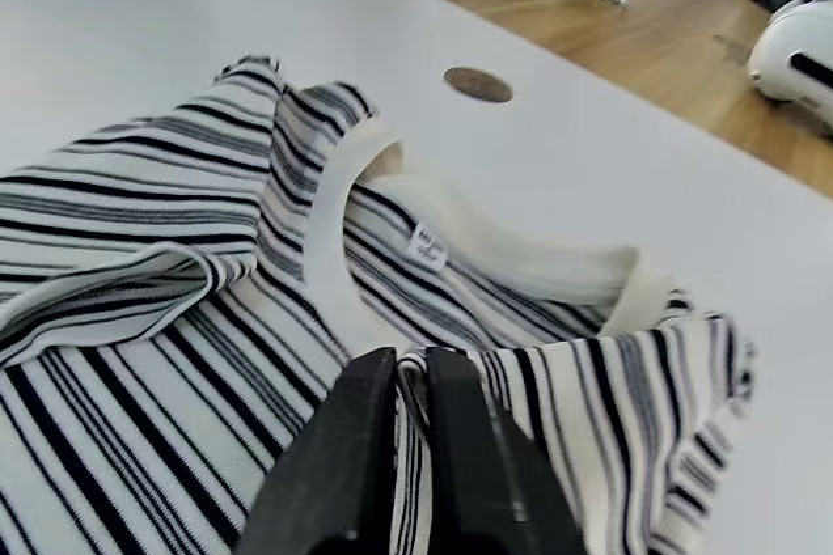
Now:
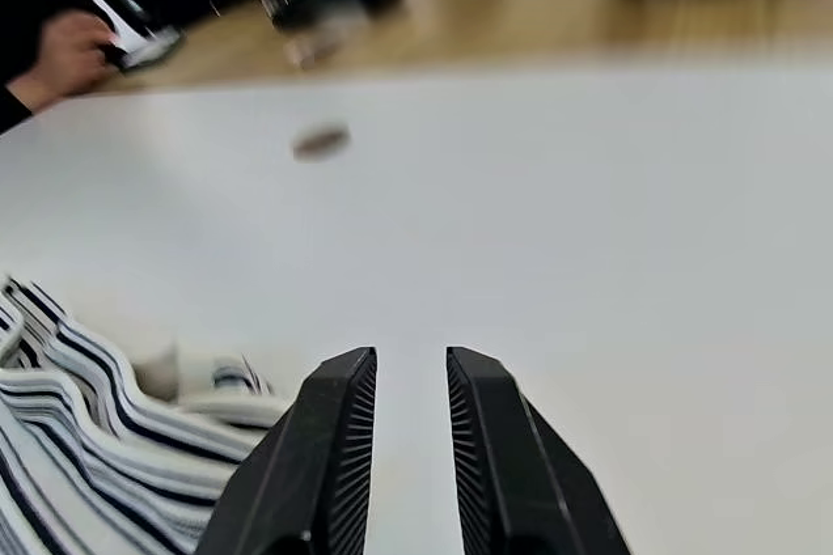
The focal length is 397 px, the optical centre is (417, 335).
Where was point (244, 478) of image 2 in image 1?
on the gripper
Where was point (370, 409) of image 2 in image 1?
on the gripper
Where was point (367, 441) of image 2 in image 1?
on the gripper
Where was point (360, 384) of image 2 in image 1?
on the gripper
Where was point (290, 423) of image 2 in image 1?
on the gripper
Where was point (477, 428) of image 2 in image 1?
on the gripper
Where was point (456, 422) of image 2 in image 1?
on the gripper
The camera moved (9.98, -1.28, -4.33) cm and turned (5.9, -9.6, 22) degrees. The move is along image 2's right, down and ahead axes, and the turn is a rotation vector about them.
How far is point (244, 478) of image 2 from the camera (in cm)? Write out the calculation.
In image 1: it moves with the camera, so can't triangulate
Estimated depth: about 6.1 cm
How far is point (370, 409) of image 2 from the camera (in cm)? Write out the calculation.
In image 1: it moves with the camera, so can't triangulate
Estimated depth: about 8.6 cm
